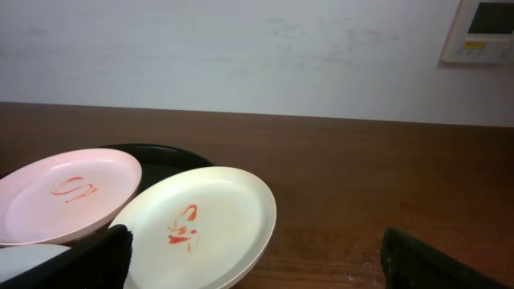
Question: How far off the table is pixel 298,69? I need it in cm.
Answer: It's 11.0 cm up.

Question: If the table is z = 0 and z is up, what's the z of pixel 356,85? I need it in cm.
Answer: Its height is 7.9 cm.

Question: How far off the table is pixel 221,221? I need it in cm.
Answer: It's 2.4 cm up.

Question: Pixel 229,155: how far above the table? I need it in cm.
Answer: Its height is 0.0 cm.

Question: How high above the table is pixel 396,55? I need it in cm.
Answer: Its height is 14.8 cm.

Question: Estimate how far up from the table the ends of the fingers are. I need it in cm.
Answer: The drop is 16.9 cm.

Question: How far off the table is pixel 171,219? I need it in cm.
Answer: It's 1.6 cm up.

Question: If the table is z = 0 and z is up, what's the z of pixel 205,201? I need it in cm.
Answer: Its height is 2.2 cm.

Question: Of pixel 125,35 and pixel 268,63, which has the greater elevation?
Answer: It's pixel 125,35.

